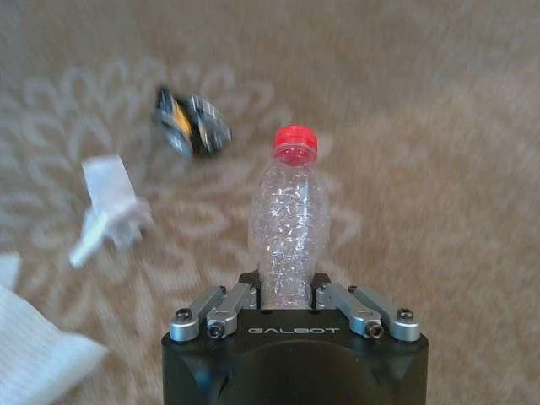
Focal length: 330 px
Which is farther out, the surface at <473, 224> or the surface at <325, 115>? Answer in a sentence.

The farther one is the surface at <325, 115>.

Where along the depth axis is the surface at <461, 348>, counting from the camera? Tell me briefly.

Approximately 9.7 in.

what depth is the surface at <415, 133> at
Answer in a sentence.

That's 13.9 in.

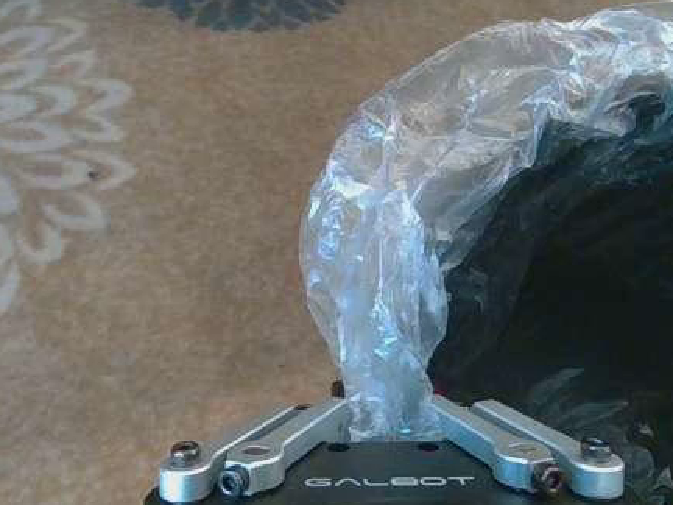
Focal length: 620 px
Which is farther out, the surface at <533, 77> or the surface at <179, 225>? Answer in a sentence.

The farther one is the surface at <179, 225>.

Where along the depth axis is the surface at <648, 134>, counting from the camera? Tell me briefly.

Approximately 7.7 in.

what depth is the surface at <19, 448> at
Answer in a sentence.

That's 16.7 in.

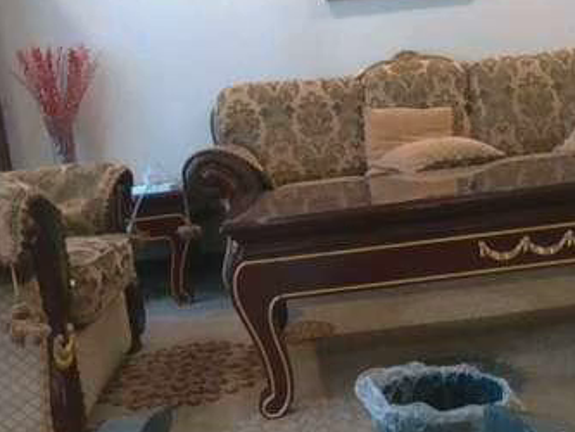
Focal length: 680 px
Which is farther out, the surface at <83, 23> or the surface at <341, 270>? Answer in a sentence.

The farther one is the surface at <83, 23>.

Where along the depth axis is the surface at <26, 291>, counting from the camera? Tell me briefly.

Approximately 58.4 in.

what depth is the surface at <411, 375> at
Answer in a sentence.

That's 47.1 in.

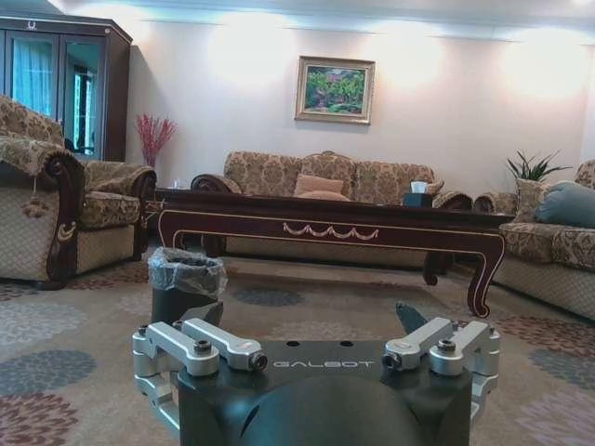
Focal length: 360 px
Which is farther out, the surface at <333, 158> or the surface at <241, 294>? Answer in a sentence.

The farther one is the surface at <333, 158>.

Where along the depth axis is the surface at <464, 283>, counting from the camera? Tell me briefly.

Approximately 100.5 in.

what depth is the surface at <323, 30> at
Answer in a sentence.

That's 149.5 in.

